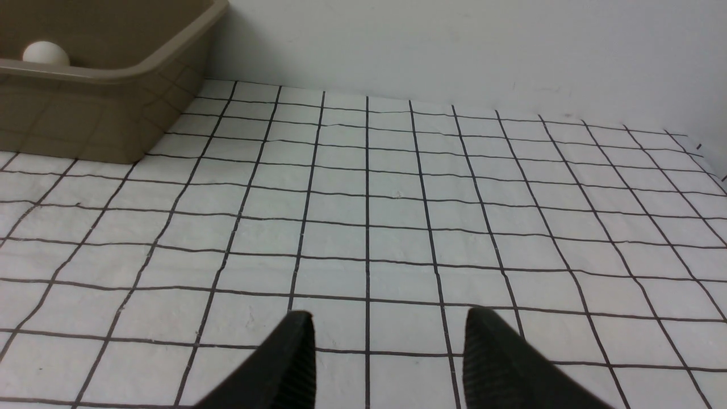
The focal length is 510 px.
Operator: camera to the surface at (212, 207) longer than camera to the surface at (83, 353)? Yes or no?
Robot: Yes
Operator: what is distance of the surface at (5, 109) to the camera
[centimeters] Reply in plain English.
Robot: The z-distance from the camera to the surface at (5, 109) is 39.0 centimeters.
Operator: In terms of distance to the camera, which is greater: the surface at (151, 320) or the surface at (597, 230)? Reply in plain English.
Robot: For the surface at (151, 320) versus the surface at (597, 230), the deeper object is the surface at (597, 230).
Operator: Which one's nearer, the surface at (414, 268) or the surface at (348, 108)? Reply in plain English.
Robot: Depth-wise, of the surface at (414, 268) and the surface at (348, 108), the nearer is the surface at (414, 268).
